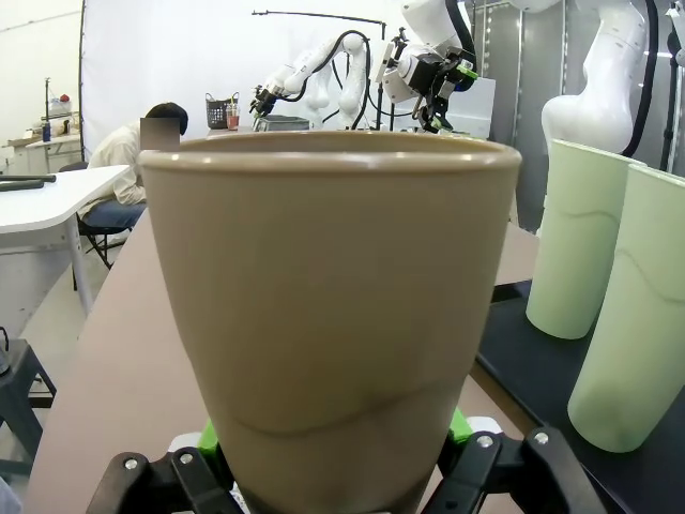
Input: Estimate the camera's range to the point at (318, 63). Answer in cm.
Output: 182.1 centimetres
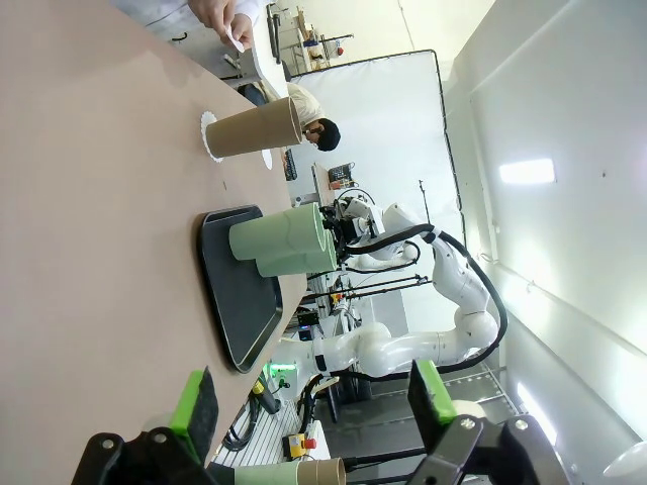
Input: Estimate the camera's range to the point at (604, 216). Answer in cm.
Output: 190.2 centimetres
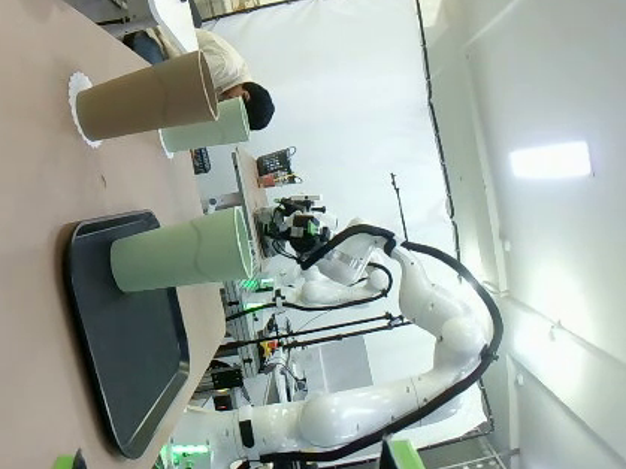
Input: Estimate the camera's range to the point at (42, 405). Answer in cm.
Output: 39.5 centimetres
